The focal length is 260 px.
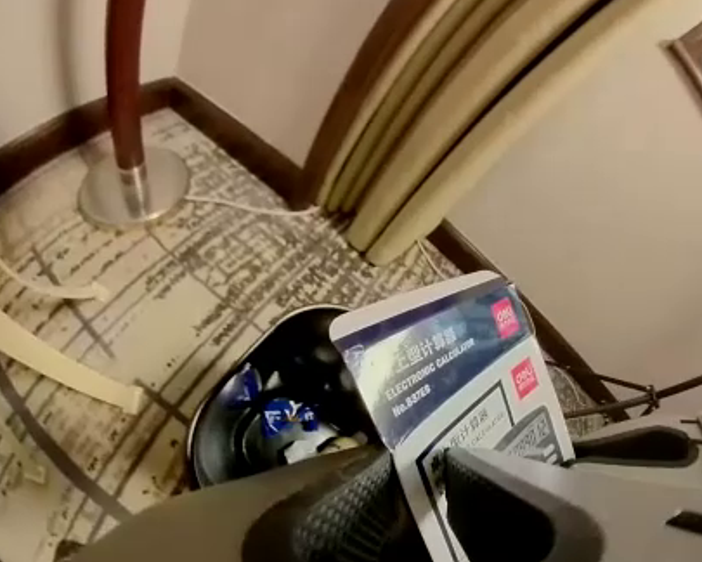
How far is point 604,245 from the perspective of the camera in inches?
22.39

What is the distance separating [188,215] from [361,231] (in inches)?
16.32

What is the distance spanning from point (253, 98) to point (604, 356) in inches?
59.78

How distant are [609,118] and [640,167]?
160 millimetres

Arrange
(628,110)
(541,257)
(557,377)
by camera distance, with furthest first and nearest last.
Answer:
(557,377)
(541,257)
(628,110)

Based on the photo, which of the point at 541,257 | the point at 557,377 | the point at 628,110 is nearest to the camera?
the point at 628,110

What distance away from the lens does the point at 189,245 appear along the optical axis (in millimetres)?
559

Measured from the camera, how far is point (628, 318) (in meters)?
0.615

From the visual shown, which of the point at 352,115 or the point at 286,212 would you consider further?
the point at 286,212

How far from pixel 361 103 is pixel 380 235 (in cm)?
30.4

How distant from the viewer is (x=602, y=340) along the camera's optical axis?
723 millimetres

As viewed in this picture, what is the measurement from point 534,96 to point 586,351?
103.3cm

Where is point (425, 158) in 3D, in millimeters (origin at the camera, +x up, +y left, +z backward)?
(246, -137, -488)

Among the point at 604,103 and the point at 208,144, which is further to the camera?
the point at 208,144

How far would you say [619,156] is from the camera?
0.430m

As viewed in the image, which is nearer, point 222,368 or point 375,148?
point 222,368

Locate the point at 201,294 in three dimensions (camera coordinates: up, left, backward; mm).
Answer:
(-21, 300, -520)

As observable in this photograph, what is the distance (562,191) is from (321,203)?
2.249 feet

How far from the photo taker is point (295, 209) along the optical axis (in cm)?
72.1

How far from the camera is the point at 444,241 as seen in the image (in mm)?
874

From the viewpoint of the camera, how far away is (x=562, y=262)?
0.681 meters

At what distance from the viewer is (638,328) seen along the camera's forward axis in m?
0.601

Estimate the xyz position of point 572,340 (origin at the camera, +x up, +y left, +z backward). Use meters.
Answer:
(-0.231, -0.892, -0.802)
